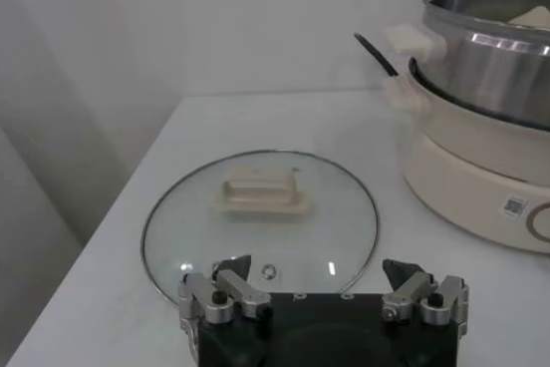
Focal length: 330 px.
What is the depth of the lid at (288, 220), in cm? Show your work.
Physical size ≈ 28.5 cm
Edge pixels: (144, 229), (378, 216)
Apparent size = √((378 - 144)² + (229 - 216)²) = 234 px
Distance = focal length · physical size / apparent size = 330 · 28.5 / 234 = 40.2 cm
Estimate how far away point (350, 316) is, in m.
0.146
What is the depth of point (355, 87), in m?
0.676
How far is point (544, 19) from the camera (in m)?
0.371
